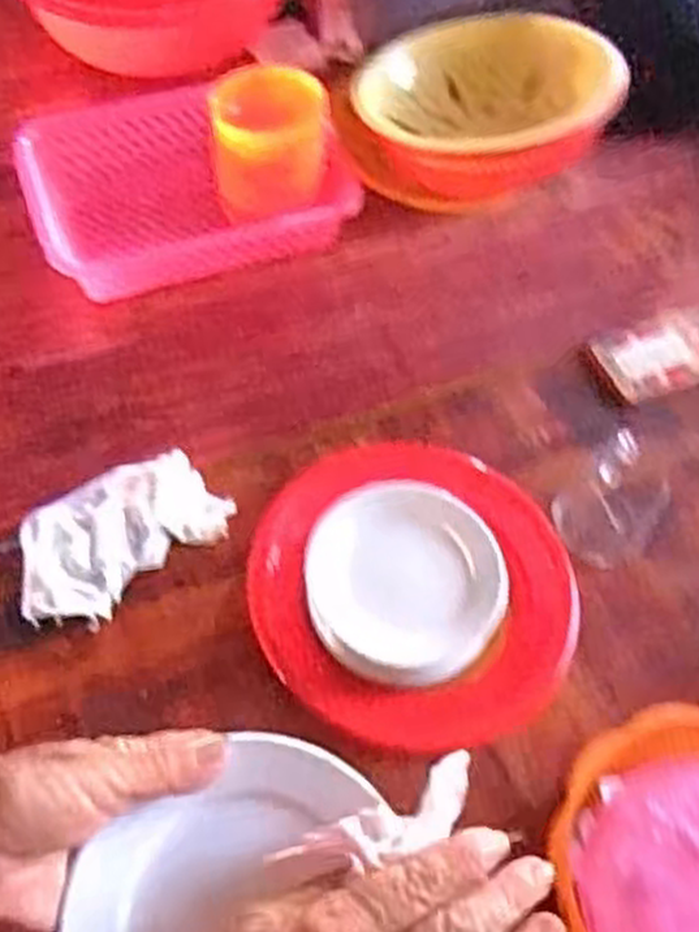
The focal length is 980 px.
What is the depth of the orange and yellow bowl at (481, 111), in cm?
102.1
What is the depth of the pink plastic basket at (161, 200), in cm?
99.9
